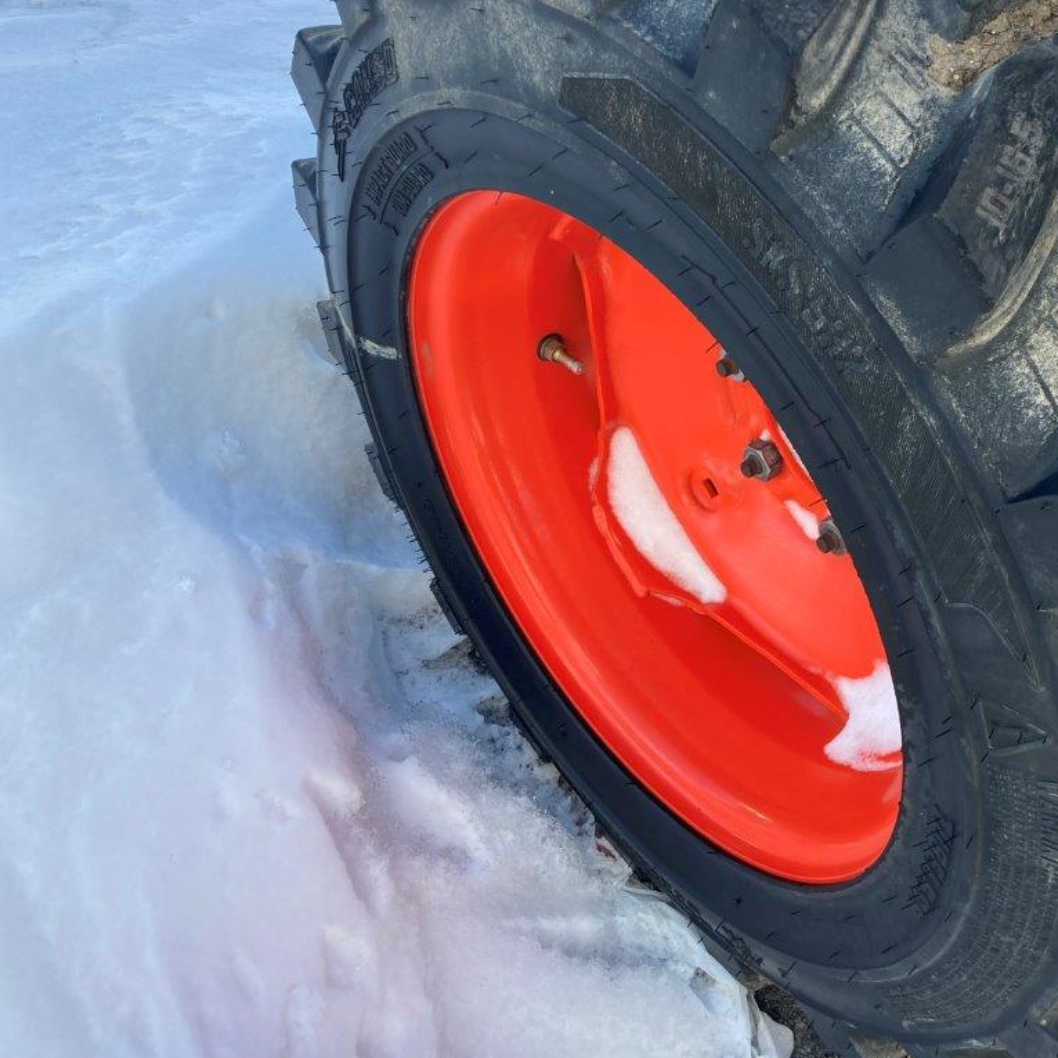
In camera coordinates, the ice patch at (654,520) has a depth of 1.32 m.
